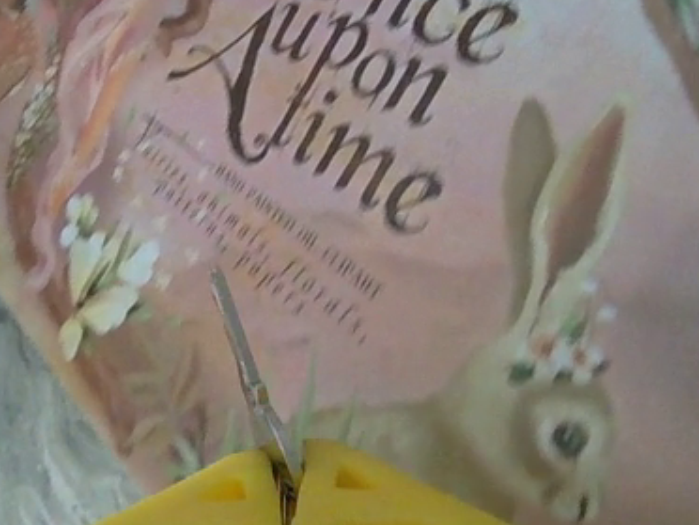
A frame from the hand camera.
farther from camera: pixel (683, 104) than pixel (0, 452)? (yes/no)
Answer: No
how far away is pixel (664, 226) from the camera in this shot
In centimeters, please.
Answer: 9.6 centimetres
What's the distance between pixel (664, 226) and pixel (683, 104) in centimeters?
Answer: 1.6 centimetres
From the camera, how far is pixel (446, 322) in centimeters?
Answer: 11.0 centimetres
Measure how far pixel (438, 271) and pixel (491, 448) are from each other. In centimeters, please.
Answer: 2.6 centimetres
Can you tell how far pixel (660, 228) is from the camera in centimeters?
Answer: 9.6 centimetres
